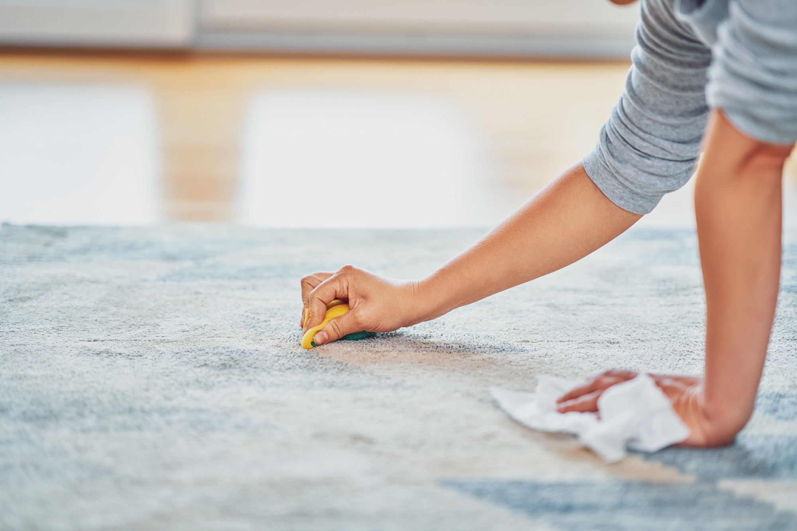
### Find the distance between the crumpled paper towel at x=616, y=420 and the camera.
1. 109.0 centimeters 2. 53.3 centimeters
1.

